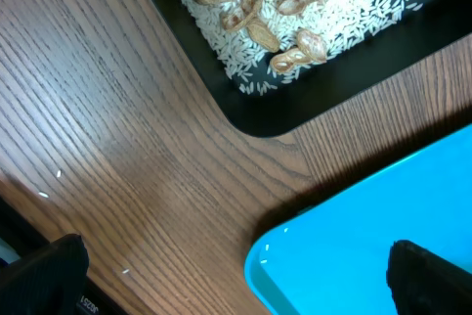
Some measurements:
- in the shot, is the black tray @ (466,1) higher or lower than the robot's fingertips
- In the shot, the black tray @ (466,1) appears higher than the robot's fingertips.
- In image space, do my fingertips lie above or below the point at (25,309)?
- In the camera image, the fingertips are above the point at (25,309).
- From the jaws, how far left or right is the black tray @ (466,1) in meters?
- The lateral shift required before the jaws line up with the black tray @ (466,1) is 0.125 m right.
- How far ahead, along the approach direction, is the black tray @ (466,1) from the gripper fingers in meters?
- Looking down the gripper's axis, the fingertips are behind the black tray @ (466,1) by 0.117 m.
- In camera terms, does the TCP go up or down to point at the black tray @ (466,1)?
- To face the black tray @ (466,1) head-on, the arm should shift in its camera frame up.
